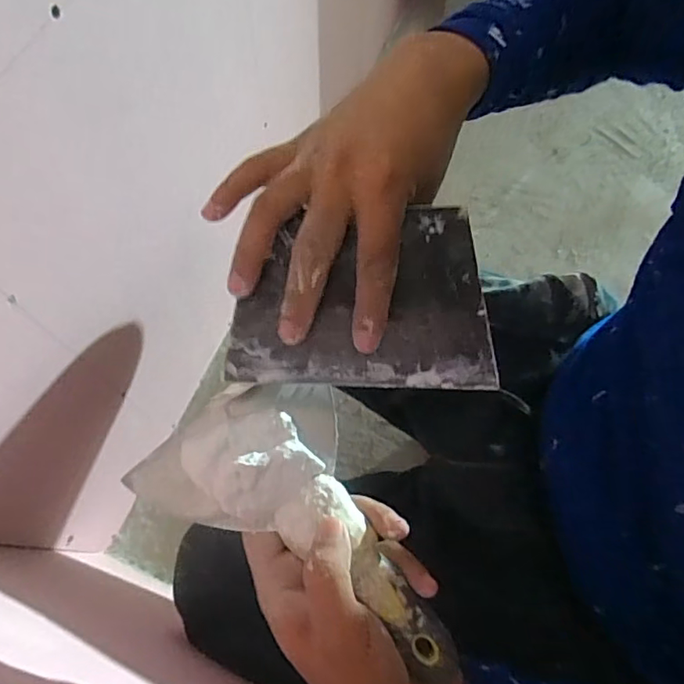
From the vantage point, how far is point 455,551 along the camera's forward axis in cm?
41.4

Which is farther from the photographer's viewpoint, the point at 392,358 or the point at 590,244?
the point at 590,244

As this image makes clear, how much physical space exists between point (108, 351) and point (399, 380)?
407mm

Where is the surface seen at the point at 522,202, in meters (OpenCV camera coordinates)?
(0.343, -0.266, 1.037)

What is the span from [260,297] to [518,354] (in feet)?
0.922

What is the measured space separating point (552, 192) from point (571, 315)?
24.79 inches

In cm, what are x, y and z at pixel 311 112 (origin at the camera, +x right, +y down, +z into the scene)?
(-4.4, -33.4, 77.8)

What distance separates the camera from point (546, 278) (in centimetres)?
52.6

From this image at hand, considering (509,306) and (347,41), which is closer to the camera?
(509,306)

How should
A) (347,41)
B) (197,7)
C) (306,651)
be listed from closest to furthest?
1. (306,651)
2. (197,7)
3. (347,41)

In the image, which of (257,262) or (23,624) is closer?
(257,262)

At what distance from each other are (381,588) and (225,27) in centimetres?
59.8

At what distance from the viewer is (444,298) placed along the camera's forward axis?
0.957 ft

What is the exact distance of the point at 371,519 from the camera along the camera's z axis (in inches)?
12.22

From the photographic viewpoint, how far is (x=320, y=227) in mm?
269

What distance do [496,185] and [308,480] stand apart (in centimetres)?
89.8

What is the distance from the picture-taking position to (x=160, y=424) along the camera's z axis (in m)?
0.829

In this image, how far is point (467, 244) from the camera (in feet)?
0.947

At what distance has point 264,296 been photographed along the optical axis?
30.2cm

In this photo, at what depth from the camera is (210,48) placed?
2.014 feet

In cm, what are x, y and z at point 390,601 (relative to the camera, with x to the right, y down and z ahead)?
(2.5, 13.5, 28.8)

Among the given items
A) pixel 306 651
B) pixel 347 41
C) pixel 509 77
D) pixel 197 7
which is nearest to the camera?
pixel 306 651
